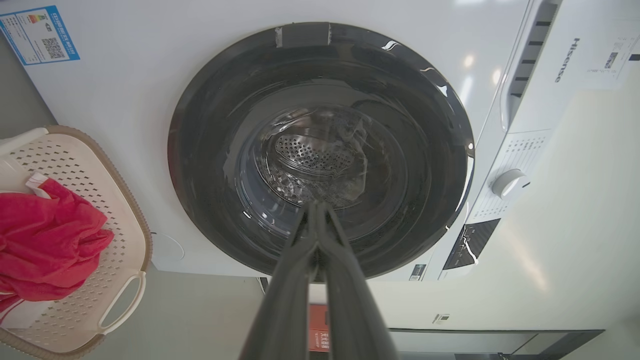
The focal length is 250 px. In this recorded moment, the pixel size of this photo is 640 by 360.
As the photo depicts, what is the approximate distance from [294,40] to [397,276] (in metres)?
0.539

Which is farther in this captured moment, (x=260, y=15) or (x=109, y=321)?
(x=109, y=321)

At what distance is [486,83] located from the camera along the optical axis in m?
0.331

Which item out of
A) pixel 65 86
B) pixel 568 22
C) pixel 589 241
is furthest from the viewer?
pixel 589 241

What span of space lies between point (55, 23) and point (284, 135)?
0.369 m

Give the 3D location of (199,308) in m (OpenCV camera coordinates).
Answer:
(-0.434, 0.497, 0.883)

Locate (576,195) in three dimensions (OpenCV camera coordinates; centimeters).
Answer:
(56.7, 5.1, 51.7)

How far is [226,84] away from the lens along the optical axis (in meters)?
0.337

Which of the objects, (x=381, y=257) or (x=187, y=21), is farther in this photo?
(x=381, y=257)

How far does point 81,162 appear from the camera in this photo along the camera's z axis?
388 millimetres

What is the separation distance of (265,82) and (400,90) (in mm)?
183

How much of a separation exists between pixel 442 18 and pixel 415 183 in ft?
0.793

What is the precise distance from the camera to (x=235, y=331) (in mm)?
1133

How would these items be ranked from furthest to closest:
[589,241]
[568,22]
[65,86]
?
[589,241] > [65,86] > [568,22]

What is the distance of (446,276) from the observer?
23.08 inches

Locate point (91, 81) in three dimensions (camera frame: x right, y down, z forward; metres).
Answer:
(-0.361, -0.144, 0.377)

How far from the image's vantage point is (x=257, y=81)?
1.099 ft

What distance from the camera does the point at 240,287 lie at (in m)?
1.162

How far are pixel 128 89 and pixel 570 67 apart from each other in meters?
0.640

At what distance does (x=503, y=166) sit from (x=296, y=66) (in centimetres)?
37.1

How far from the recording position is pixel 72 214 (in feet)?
1.335

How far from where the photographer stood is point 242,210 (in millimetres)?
482

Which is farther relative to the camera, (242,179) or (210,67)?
(242,179)
